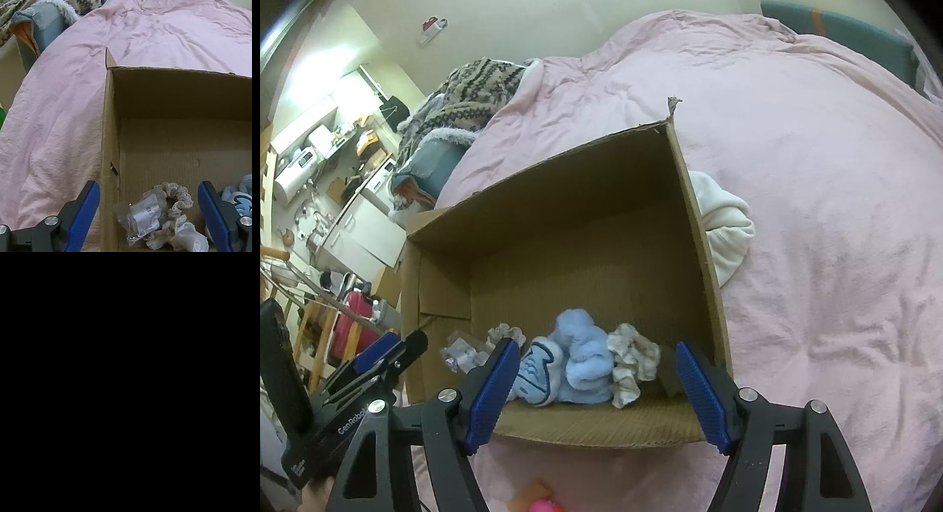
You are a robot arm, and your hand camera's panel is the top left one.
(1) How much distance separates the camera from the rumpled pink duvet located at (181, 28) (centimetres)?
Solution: 81.8
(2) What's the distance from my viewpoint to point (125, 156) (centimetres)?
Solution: 24.4
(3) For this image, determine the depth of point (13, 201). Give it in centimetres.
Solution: 23.9
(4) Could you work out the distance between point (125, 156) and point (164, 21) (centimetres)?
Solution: 95.1
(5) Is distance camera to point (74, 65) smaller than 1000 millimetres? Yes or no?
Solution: Yes
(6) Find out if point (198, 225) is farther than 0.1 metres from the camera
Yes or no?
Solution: Yes
